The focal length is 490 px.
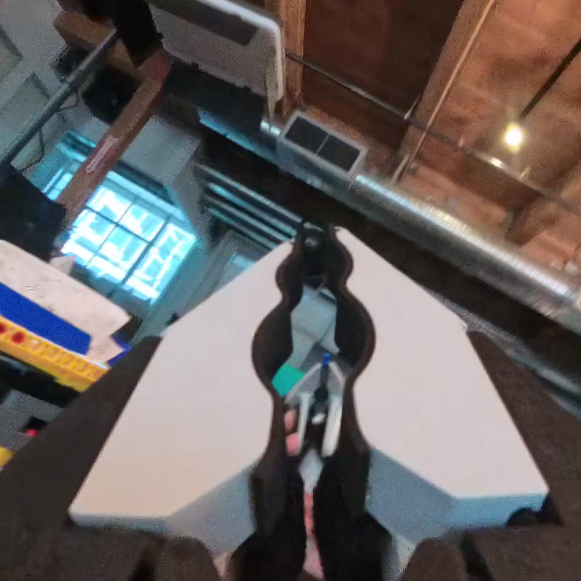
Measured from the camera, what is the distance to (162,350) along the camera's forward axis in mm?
93

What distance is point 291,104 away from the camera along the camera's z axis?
4.615m

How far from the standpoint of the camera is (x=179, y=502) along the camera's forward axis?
6.7cm

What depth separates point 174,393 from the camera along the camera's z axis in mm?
83

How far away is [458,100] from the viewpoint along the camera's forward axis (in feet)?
12.300

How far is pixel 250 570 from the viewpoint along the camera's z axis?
1.173 feet

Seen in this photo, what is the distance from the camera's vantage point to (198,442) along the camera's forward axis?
0.075m

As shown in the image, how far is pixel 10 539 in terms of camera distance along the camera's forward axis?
0.064 meters

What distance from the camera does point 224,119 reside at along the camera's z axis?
1.016 m
